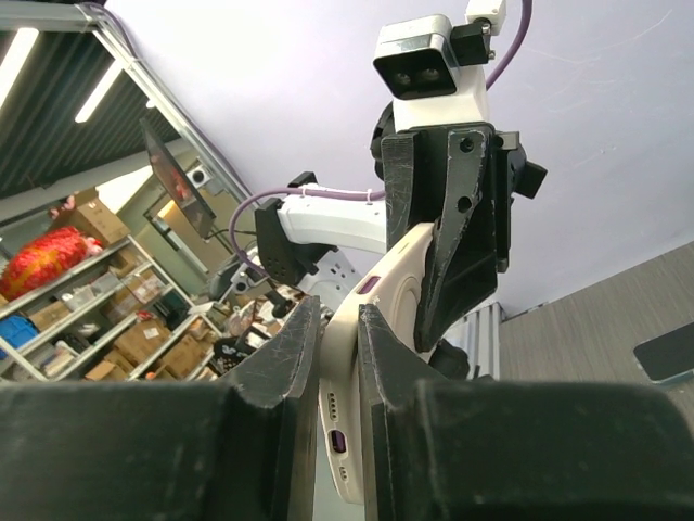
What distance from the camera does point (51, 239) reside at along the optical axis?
12.236 ft

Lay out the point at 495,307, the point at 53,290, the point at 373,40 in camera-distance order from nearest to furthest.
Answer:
1. the point at 373,40
2. the point at 495,307
3. the point at 53,290

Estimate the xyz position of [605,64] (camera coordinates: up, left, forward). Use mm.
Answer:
(292, -384, 628)

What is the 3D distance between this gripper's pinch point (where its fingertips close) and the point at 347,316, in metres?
0.006

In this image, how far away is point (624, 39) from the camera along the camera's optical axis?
608 millimetres

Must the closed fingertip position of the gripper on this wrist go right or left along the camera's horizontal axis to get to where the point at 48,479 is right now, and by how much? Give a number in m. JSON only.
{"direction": "left", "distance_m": 0.018}

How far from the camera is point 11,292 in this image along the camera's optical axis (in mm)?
3360

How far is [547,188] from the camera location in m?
0.734

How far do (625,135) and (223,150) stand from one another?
72.9cm

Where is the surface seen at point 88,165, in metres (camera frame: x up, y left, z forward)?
(0.983, 2.708, 4.378)

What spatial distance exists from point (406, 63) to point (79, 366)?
4.071 meters

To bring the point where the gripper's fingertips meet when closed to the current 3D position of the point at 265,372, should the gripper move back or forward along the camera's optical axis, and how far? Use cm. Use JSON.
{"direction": "back", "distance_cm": 6.7}

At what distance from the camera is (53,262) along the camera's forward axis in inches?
140.50

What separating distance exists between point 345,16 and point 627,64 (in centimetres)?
43.9

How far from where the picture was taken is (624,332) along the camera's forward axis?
57.8cm

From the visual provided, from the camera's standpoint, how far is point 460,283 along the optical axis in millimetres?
244

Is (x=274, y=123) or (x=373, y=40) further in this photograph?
(x=274, y=123)

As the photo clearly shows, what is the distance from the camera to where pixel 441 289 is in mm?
229

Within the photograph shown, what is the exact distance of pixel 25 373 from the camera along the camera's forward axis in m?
3.213

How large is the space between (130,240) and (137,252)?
13.4 cm

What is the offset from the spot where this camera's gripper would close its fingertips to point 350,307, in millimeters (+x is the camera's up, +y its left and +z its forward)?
(0, -4, 11)

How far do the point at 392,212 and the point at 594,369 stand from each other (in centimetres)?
46.8

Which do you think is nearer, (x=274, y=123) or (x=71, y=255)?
(x=274, y=123)

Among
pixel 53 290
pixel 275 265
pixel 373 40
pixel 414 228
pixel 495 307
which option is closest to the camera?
pixel 414 228

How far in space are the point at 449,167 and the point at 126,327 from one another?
4.313m

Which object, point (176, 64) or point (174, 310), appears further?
point (174, 310)

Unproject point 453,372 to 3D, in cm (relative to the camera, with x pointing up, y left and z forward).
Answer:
(-15.1, -14.1, 56.8)
